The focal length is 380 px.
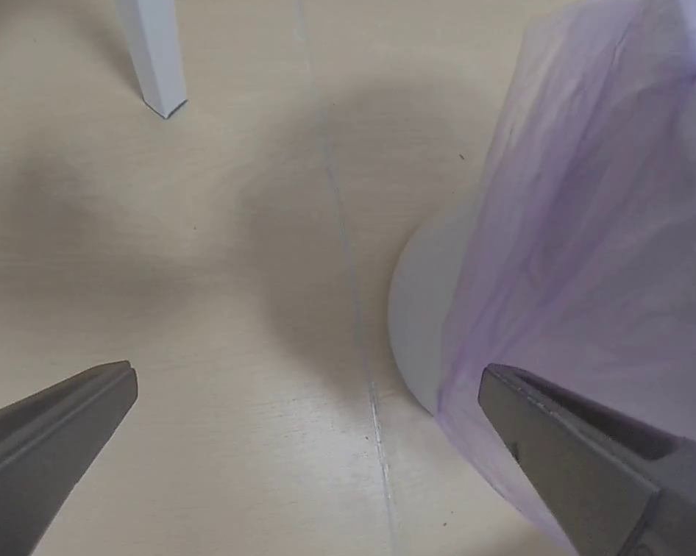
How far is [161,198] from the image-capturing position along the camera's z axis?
0.816 ft

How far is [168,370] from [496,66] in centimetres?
42.4

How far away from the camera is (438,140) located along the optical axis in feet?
1.062

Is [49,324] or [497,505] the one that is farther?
[497,505]

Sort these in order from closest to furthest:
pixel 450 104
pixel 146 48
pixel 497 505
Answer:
pixel 146 48
pixel 497 505
pixel 450 104

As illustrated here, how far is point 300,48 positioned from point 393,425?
1.051ft

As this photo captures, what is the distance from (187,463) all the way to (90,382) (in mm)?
190

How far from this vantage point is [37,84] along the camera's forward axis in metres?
0.222

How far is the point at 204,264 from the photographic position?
255mm

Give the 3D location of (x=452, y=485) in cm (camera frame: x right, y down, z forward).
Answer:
(8.2, 16.3, 28.8)

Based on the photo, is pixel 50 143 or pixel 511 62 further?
pixel 511 62

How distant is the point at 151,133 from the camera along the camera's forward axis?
25.0 cm

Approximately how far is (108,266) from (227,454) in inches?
5.93

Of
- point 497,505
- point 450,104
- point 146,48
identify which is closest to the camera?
point 146,48

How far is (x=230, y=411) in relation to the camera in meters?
0.249

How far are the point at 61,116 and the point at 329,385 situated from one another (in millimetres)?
290

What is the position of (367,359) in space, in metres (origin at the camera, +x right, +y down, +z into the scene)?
(0.014, 0.059, 0.282)

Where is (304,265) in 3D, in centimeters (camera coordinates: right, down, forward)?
(-3.1, -0.8, 27.6)

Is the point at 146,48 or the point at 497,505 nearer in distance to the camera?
the point at 146,48

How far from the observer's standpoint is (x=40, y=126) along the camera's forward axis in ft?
0.729

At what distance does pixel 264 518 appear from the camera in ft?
0.803

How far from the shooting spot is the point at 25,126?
8.56 inches

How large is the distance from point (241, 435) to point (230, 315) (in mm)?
81
